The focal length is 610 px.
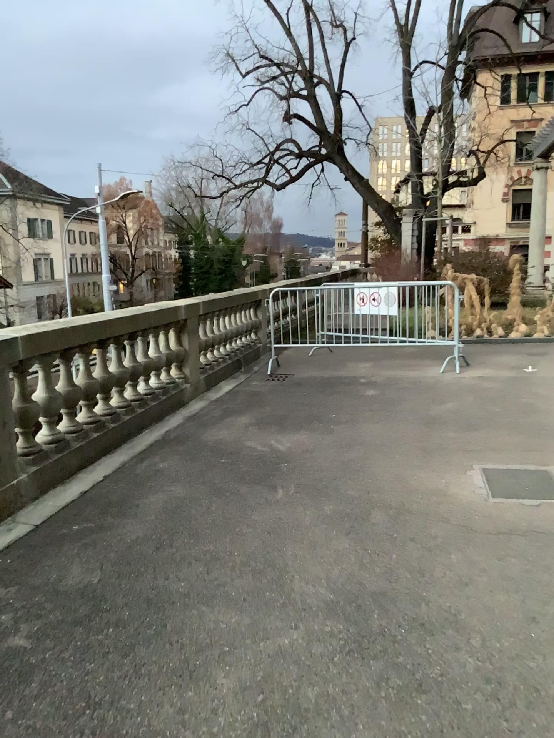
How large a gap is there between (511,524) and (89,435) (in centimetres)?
307

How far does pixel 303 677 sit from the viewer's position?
7.07 feet

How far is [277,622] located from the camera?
2480mm

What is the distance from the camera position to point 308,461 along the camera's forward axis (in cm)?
448

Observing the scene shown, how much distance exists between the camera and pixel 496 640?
2299 mm

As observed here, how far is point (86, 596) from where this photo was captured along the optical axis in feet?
8.98

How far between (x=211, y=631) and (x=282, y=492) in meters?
1.50

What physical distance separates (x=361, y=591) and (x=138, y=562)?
1110 millimetres

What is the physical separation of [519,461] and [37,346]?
3332 mm

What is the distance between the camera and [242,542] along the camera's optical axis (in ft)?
10.6

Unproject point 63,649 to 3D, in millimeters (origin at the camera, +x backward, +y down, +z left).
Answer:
(-2379, 1118, 825)

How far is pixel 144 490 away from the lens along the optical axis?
13.2 ft

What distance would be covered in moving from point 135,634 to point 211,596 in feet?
1.22

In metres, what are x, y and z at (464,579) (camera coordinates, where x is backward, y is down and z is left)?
(-2.74, 0.98, -0.84)

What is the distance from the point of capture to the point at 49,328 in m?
4.20

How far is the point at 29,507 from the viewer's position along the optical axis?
376cm

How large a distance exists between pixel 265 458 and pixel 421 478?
1.19 metres

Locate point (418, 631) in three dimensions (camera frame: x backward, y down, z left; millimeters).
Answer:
(-2379, 1051, -554)
